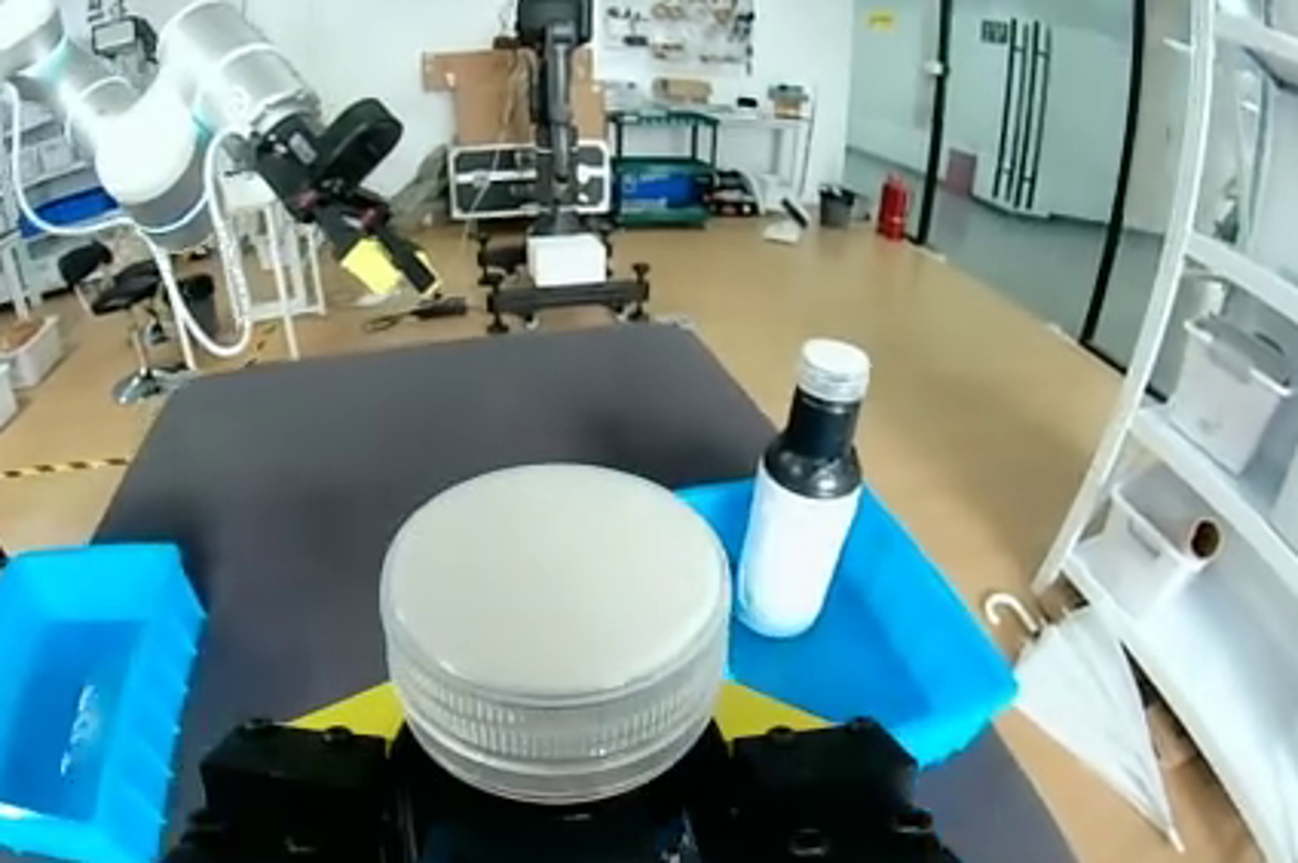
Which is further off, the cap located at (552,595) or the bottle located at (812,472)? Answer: The bottle sits farther back.
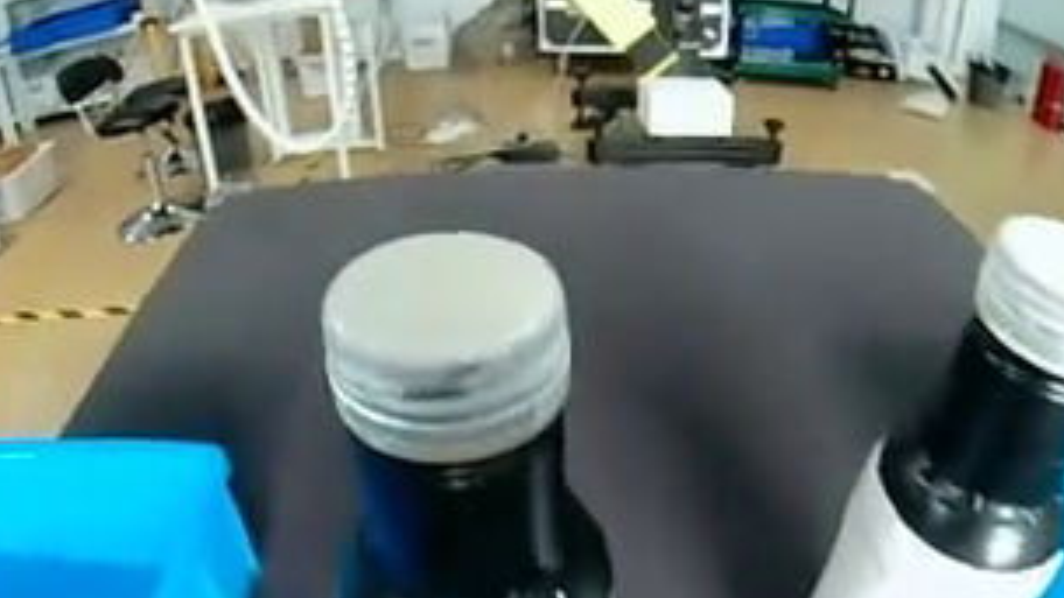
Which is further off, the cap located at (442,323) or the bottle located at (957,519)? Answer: The bottle sits farther back.
